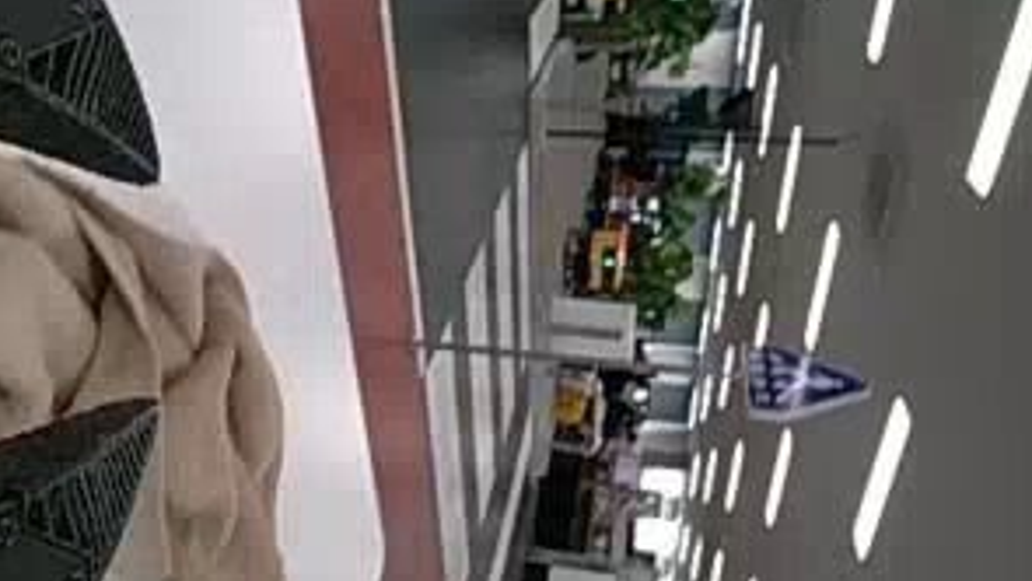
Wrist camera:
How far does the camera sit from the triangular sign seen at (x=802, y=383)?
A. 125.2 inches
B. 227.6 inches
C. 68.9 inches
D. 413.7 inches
A.
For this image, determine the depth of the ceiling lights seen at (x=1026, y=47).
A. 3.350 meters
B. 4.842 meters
A.
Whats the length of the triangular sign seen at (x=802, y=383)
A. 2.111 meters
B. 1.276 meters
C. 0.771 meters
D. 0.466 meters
D.
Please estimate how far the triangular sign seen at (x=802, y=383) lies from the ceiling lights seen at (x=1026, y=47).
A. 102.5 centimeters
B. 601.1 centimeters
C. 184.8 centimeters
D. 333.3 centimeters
C.
